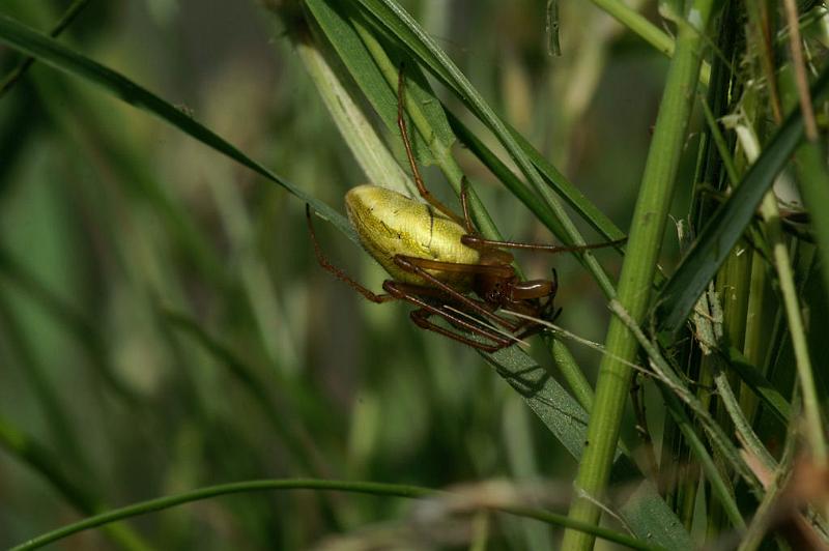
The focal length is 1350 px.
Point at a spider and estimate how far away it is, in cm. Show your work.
Location: (446, 264)
Edges: (346, 196), (542, 329)
Size in pixels = sqrt((542 - 346)^2 + (329 - 196)^2) = 237 px
Actual size: about 1.1 cm
Depth = focal length * actual size / size in pixels = 1350 * 1.1 / 237 = 6.3 cm
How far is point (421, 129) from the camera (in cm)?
5.3
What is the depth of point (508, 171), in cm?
4.9
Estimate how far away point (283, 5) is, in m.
0.06
